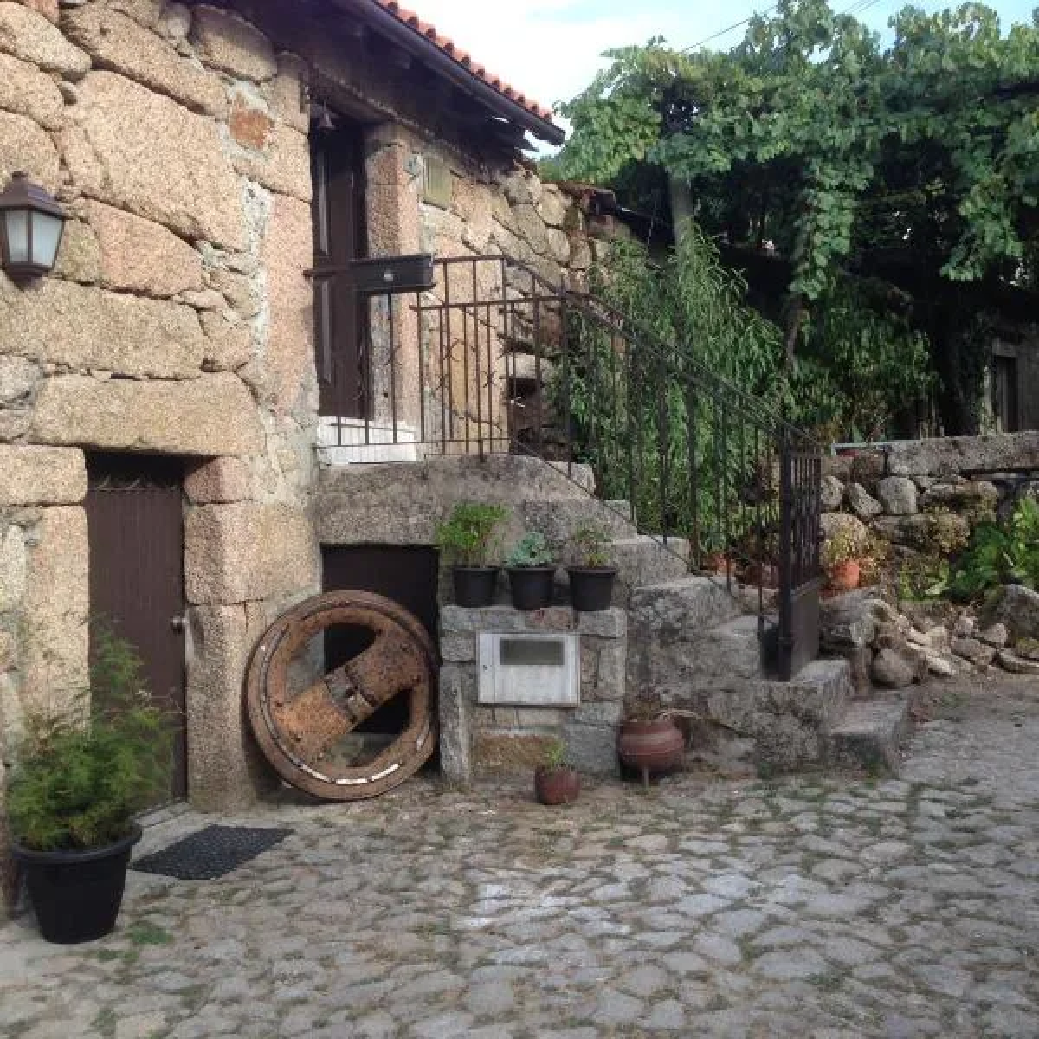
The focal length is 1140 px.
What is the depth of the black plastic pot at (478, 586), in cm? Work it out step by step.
Edges: (453, 585), (497, 585)
True size ≈ 19.2 cm
Size in pixels = 497 - 453 = 44 px
Distance = focal length * true size / size in pixels = 1140 * 19.2 / 44 = 497.5 cm
